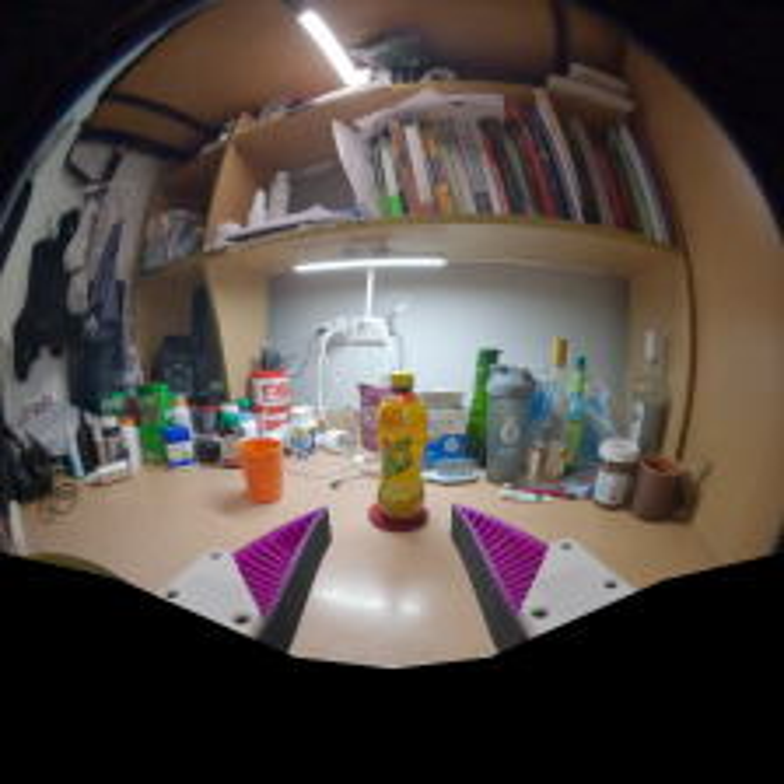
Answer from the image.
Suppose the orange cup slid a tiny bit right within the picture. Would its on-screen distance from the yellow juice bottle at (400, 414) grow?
no
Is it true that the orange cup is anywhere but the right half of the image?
yes
